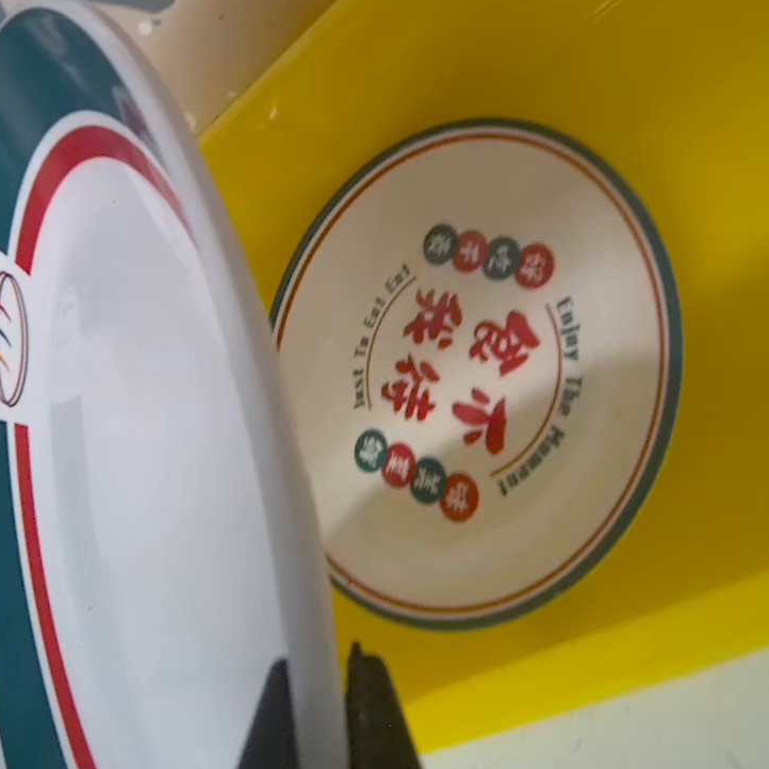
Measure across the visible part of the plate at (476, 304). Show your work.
Real span ≈ 18.8 cm
Opposite edges: (429, 133), (546, 601)
Span in pixels = √((546 - 429)² + (601 - 133)²) = 482 px
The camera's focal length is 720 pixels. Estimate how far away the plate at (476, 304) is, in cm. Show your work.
Depth = focal length · real span / span in pixels = 720 · 18.8 / 482 = 28.1 cm
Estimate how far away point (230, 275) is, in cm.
9.3
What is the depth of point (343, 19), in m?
0.29
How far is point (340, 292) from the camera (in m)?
0.35
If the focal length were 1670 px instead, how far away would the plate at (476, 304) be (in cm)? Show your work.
Depth = focal length · real span / span in pixels = 1670 · 18.8 / 482 = 65.1 cm
